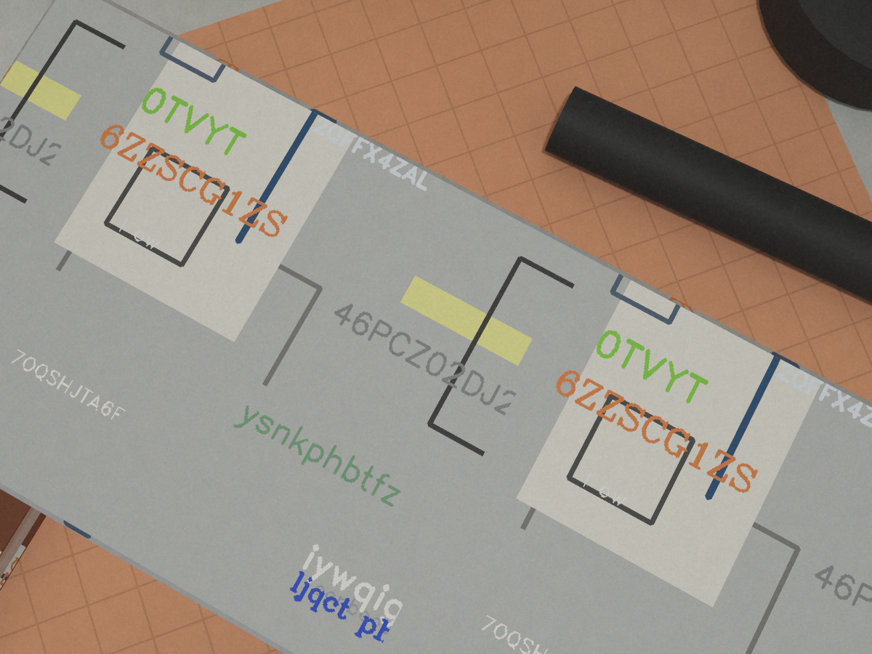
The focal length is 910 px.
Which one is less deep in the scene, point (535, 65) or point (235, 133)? point (235, 133)
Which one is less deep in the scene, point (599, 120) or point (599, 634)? point (599, 634)
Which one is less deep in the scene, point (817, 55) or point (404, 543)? point (404, 543)
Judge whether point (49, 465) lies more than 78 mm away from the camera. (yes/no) Yes.
